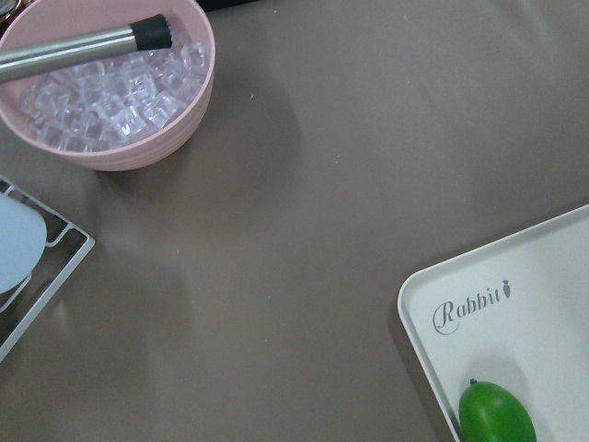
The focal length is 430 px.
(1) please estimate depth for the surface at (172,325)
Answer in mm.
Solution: 397
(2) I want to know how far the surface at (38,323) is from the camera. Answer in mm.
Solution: 394
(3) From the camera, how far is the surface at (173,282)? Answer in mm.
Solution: 410
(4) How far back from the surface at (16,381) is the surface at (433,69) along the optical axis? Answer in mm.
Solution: 124
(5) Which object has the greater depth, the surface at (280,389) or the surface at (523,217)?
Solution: surface at (523,217)
